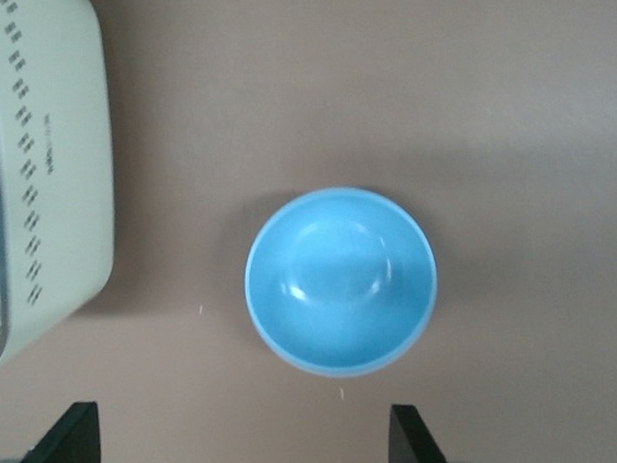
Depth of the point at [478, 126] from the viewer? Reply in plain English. Estimated at 39.0 centimetres.
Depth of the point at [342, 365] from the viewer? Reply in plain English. Estimated at 36.6 centimetres.
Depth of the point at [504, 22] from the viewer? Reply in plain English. Estimated at 38.0 centimetres.
